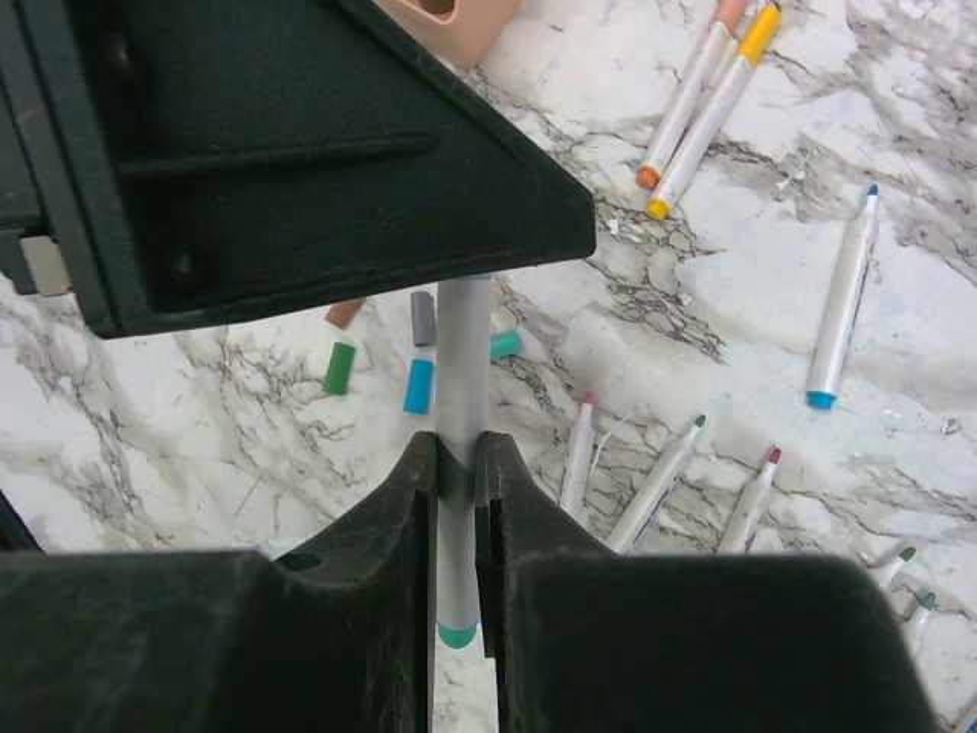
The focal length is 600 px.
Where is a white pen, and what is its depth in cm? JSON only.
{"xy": [863, 229], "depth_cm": 28.1}
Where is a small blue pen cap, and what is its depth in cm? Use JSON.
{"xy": [422, 370], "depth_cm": 33.9}
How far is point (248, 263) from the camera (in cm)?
10.3
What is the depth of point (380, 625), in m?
0.05
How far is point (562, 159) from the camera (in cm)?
33.8
